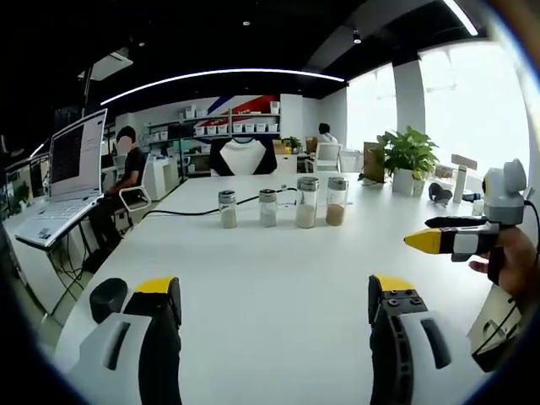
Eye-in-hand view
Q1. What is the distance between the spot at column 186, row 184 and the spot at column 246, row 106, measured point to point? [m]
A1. roughly 4.807 meters

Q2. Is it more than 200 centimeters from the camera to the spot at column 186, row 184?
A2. No.

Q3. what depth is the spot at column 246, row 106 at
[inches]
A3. About 190.8 inches from the camera.

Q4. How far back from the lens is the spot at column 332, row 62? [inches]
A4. I'd say 110.9 inches.

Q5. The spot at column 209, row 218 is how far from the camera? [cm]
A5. Approximately 50.0 centimeters.

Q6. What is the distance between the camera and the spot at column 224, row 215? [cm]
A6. Somewhere near 43.9 centimeters.

